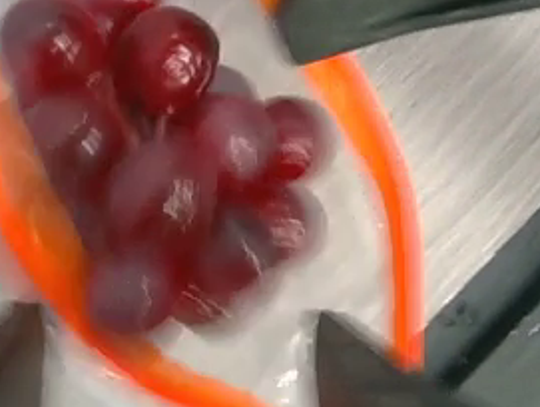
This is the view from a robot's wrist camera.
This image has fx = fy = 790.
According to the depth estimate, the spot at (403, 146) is 42 centimeters from the camera.
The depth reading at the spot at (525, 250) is 46 centimeters.
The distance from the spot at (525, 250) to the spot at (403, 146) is 10 centimeters.
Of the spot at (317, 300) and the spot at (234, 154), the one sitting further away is the spot at (317, 300).
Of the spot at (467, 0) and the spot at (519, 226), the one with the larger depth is the spot at (519, 226).
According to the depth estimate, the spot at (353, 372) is 11 centimeters from the camera.
